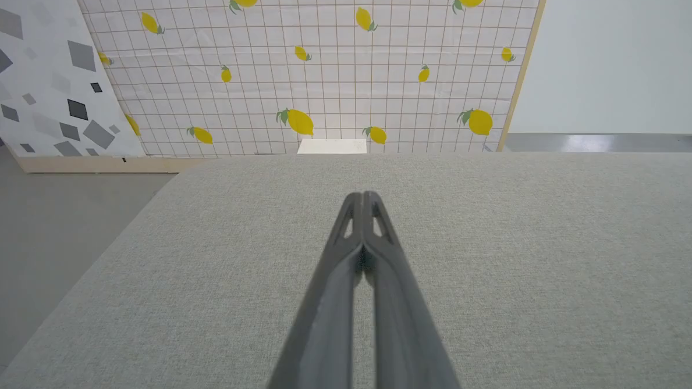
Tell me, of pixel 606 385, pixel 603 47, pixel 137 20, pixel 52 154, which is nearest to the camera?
pixel 606 385

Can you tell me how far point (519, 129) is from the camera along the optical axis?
1.12 meters

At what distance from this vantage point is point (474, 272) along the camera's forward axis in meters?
0.25

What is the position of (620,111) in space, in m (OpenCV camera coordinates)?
(1.101, -0.332, 1.058)

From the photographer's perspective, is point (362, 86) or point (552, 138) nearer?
point (362, 86)

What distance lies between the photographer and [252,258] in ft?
0.93

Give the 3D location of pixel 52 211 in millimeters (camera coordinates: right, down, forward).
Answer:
(-1019, 62, 955)

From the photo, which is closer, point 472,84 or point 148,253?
point 148,253

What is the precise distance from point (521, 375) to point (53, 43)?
1.31 meters

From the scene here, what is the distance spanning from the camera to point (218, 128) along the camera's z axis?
3.156 feet

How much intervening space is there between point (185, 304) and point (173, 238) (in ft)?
0.33

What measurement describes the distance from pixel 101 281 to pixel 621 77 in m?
1.55

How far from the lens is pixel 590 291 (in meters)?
0.23

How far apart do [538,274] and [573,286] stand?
0.03m

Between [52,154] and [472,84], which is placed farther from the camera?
[52,154]

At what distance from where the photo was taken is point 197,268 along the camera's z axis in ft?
0.91

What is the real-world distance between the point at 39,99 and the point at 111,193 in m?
0.39

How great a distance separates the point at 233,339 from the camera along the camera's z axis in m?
0.22

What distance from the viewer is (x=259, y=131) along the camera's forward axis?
964 mm

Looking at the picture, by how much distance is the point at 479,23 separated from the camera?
29.19 inches

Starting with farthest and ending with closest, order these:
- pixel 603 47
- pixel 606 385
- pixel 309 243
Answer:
pixel 603 47 → pixel 309 243 → pixel 606 385

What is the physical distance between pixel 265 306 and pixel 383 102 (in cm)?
77.3

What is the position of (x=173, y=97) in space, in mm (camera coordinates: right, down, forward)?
(-557, -315, 898)
